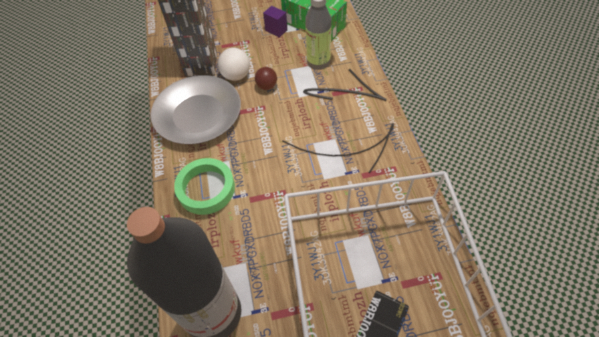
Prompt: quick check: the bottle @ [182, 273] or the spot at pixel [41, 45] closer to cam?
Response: In the comparison between the bottle @ [182, 273] and the spot at pixel [41, 45], the closer to the camera is the bottle @ [182, 273].

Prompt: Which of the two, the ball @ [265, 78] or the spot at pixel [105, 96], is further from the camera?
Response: Of the ball @ [265, 78] and the spot at pixel [105, 96], the one sitting further away is the spot at pixel [105, 96].

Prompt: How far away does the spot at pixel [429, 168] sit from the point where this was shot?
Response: The spot at pixel [429, 168] has a depth from the camera of 78.3 cm.

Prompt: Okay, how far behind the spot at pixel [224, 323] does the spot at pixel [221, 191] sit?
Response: How much farther the spot at pixel [221, 191] is than the spot at pixel [224, 323] from the camera: 15.3 cm.

